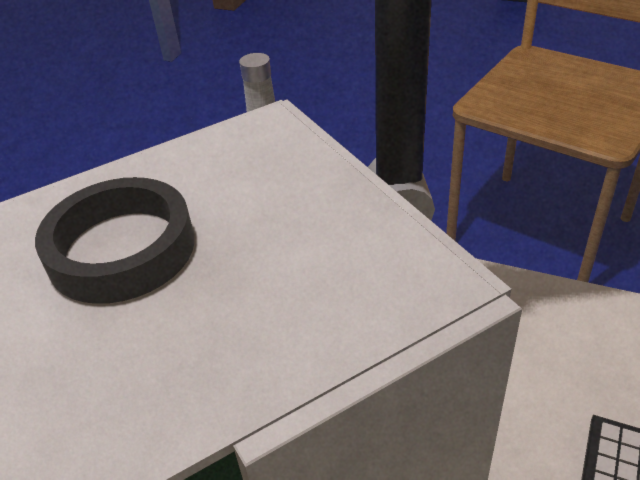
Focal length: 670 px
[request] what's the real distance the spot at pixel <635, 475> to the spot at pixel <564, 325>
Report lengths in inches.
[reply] 7.8 inches
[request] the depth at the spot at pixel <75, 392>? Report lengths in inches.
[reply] 14.4 inches
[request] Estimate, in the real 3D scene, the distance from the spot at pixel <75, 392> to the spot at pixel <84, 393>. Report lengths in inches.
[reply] 0.2 inches
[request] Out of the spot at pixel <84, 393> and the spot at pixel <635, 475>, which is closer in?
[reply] the spot at pixel <84, 393>
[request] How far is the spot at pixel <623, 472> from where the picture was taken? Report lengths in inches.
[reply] 24.4 inches
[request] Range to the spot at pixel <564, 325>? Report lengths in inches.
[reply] 30.5 inches
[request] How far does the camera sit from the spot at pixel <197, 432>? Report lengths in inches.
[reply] 13.5 inches
